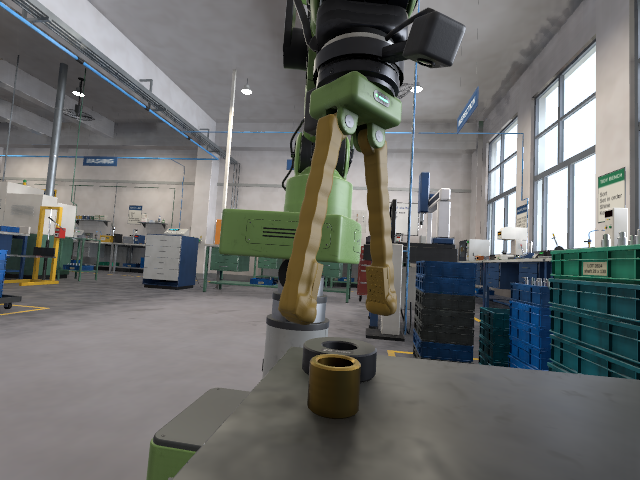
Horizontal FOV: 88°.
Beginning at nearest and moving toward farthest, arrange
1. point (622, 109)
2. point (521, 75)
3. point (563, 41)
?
point (622, 109)
point (563, 41)
point (521, 75)

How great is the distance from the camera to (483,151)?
27.628 feet

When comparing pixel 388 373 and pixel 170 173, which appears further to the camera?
pixel 170 173

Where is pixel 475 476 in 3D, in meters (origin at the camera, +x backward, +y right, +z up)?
(-0.127, 0.060, -0.091)

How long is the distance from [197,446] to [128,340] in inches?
81.33

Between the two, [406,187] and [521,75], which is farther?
[406,187]

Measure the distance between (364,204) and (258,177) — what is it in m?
3.181

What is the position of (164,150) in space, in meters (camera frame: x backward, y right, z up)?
(-10.172, -4.761, 2.740)

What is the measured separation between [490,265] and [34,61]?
32.531 ft

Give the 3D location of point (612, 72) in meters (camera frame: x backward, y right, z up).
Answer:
(-3.992, 3.515, 2.013)

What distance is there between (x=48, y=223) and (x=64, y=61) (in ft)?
11.278

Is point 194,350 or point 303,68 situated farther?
point 194,350

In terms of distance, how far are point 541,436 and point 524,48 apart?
731.6 centimetres

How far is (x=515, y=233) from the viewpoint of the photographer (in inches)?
215.47

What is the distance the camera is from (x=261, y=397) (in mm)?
188

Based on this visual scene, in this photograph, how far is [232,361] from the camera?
6.819 ft

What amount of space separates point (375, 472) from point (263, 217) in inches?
23.91

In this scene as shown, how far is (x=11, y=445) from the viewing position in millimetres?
1079

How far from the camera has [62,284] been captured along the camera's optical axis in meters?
5.754

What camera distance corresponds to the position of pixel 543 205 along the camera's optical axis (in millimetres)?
5506

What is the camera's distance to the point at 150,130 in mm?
9895

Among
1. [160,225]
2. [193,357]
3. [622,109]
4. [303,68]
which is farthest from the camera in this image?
[160,225]

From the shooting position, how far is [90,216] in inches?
399.96
